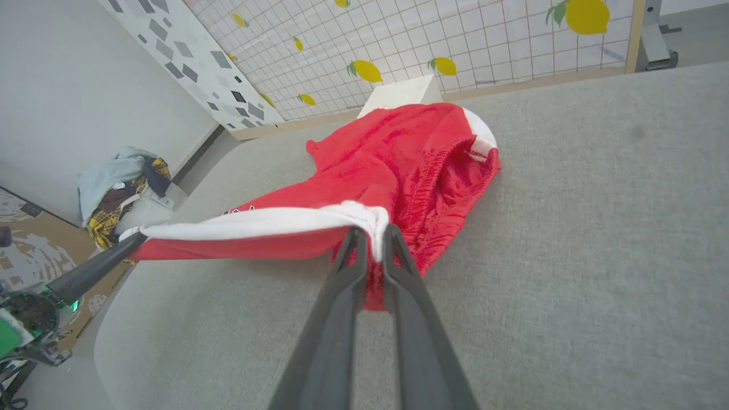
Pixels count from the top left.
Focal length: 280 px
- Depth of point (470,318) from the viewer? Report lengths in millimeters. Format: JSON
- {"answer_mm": 187}
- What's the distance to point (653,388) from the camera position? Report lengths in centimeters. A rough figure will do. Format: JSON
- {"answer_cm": 13}
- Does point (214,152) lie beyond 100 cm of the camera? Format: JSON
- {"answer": true}
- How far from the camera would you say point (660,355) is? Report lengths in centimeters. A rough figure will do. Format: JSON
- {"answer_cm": 13}
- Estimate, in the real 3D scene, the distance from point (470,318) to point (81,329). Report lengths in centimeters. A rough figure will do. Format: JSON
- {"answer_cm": 188}
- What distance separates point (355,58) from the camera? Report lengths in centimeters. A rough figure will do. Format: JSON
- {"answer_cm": 90}
